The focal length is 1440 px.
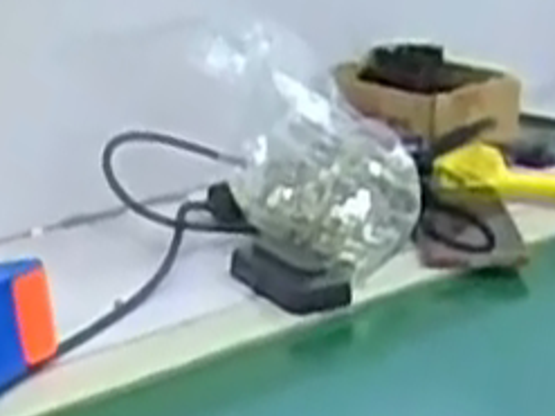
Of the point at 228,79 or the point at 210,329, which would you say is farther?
the point at 228,79

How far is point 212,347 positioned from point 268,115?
9.63 inches

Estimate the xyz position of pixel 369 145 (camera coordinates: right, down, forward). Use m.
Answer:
(0.072, -0.050, 1.155)

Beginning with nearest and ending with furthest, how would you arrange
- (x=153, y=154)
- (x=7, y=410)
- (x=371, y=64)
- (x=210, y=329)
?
(x=7, y=410)
(x=210, y=329)
(x=153, y=154)
(x=371, y=64)

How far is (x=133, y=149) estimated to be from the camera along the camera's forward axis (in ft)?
3.92

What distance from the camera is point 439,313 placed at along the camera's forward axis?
1.04 m

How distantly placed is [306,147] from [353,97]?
149 mm

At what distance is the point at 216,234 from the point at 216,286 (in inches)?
1.64

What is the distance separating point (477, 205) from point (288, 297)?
0.30m

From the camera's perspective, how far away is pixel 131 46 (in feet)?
3.80

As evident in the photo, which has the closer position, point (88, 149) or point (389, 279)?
point (389, 279)

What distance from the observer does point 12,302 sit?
850 millimetres

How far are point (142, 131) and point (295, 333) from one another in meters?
0.31

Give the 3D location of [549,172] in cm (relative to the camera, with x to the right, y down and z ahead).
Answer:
(23.9, -3.2, 131.4)

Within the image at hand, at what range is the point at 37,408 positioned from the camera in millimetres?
868

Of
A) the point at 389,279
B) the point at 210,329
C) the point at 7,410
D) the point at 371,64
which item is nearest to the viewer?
the point at 7,410

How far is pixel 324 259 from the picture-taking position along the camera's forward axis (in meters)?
1.06

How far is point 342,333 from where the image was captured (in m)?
1.02

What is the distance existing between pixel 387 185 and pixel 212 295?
6.29 inches

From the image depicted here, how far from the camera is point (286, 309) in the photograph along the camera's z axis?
3.303ft

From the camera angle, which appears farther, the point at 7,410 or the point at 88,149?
the point at 88,149

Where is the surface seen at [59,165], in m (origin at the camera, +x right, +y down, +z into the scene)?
(-0.205, -0.040, 1.352)

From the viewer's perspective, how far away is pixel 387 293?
3.414 feet
